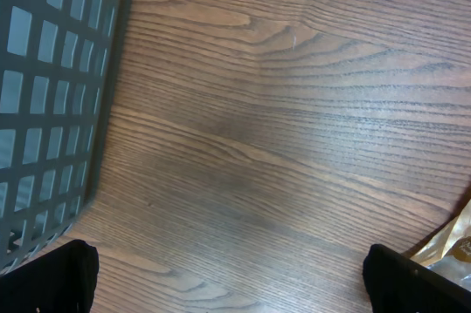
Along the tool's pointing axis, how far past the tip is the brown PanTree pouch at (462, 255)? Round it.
Around 11 centimeters.
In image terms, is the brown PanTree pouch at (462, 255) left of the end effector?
No.
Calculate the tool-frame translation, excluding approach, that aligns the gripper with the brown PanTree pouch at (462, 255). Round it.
20 centimeters right, 11 centimeters down.
